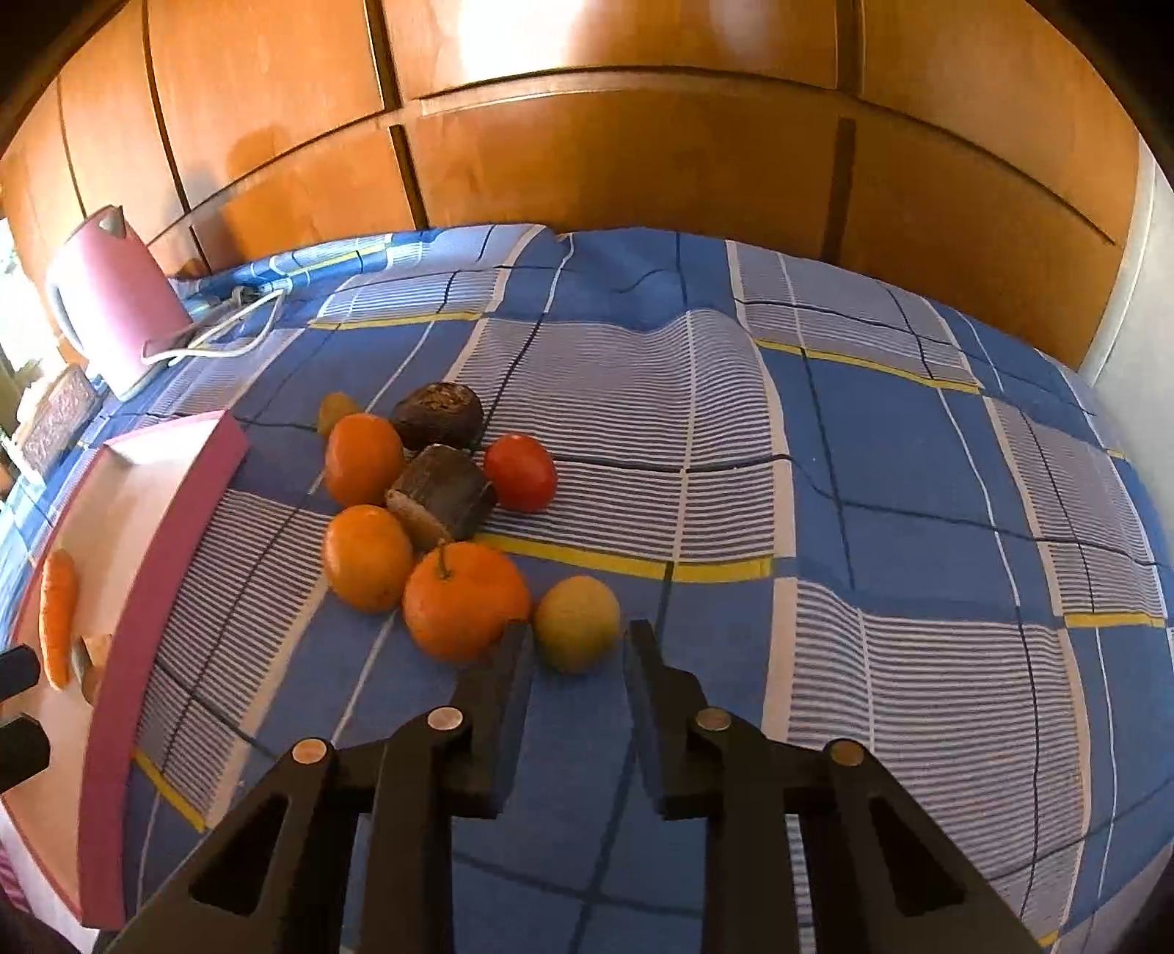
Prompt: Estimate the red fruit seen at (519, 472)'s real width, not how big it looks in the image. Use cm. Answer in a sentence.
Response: Width-wise, the red fruit seen at (519, 472) comes in at 2 centimeters.

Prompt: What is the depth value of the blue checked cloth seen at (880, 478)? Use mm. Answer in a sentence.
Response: Along the camera's viewing axis, the blue checked cloth seen at (880, 478) is 169 millimeters out.

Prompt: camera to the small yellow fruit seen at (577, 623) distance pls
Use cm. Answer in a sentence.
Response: Relative to the camera, the small yellow fruit seen at (577, 623) sits at a depth of 12 centimeters.

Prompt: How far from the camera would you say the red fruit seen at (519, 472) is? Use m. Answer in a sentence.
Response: Relative to the camera, the red fruit seen at (519, 472) sits at a depth of 0.16 meters.

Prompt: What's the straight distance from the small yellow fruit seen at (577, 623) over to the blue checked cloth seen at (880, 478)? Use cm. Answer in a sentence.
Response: The actual distance between the small yellow fruit seen at (577, 623) and the blue checked cloth seen at (880, 478) is close to 15 centimeters.

